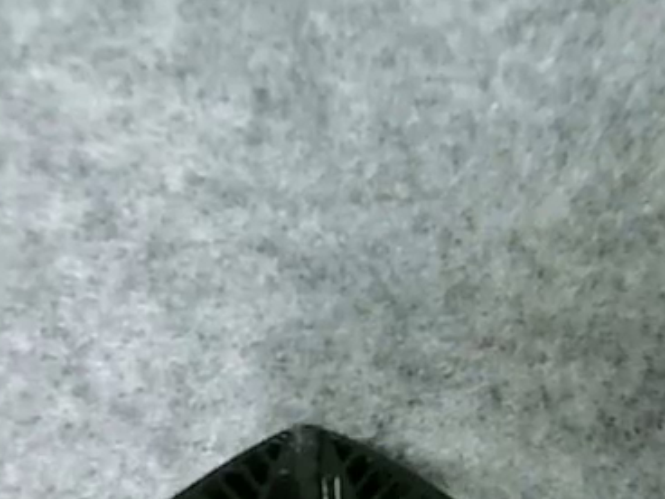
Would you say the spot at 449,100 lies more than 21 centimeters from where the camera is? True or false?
False.
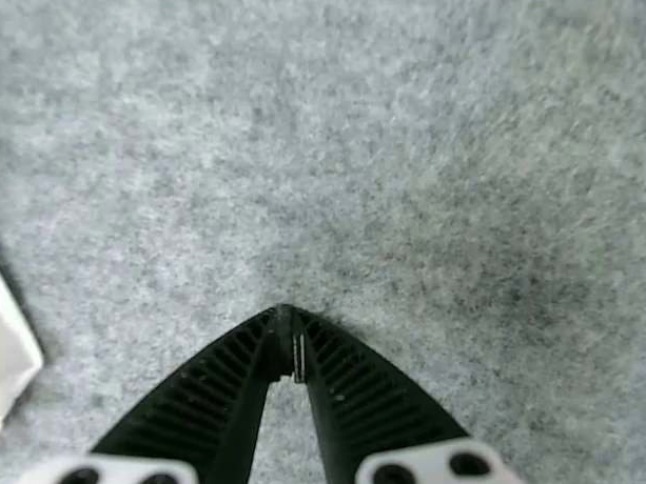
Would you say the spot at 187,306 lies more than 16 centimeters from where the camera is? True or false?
False.
